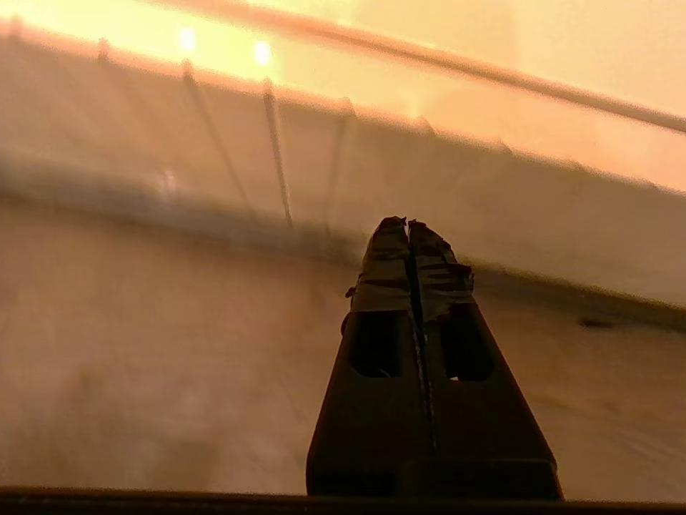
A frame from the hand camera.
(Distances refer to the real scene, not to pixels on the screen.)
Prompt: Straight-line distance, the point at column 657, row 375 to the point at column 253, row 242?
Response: 513 millimetres

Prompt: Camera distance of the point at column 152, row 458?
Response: 495 millimetres

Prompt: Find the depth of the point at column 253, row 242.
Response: 544 millimetres

